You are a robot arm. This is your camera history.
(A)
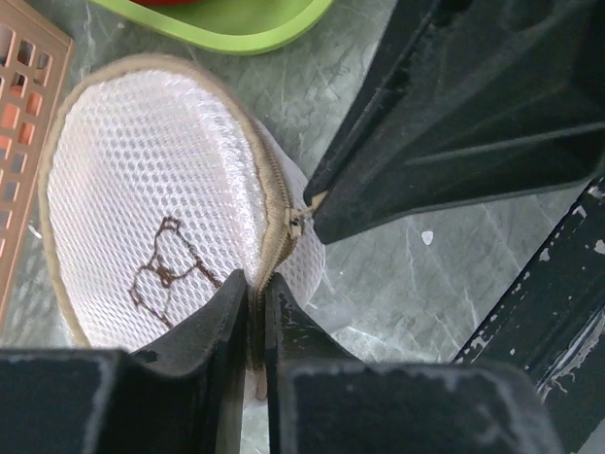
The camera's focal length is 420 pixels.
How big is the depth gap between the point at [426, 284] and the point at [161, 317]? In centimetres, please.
14.6 cm

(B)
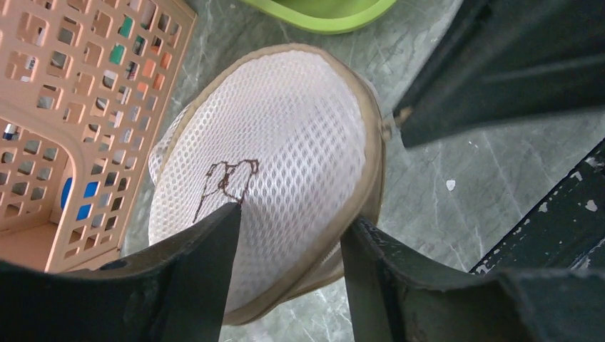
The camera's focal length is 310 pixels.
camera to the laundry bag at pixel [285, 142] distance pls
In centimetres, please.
14.9 cm

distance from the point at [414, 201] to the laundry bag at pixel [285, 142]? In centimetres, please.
19.5 cm

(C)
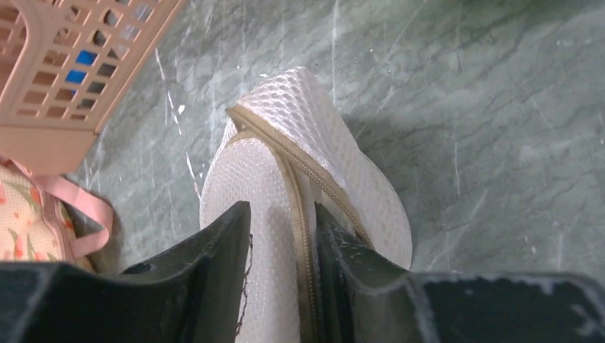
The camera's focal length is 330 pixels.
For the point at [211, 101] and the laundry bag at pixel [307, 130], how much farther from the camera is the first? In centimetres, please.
13.1 cm

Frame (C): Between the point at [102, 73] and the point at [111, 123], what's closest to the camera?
The point at [102, 73]

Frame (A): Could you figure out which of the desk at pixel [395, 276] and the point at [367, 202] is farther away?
The desk at pixel [395, 276]

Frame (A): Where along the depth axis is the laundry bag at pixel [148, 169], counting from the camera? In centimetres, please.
16.4 cm

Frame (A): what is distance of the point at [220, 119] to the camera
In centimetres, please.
14.5 cm

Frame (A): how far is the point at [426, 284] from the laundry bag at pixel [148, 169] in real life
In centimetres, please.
22.7 cm

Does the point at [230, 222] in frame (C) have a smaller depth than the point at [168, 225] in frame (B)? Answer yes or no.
Yes

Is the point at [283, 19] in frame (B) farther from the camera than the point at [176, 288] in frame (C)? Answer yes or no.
Yes

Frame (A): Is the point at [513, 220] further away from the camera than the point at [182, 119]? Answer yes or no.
Yes

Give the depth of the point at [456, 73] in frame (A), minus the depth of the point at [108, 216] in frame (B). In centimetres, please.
-20.0 cm

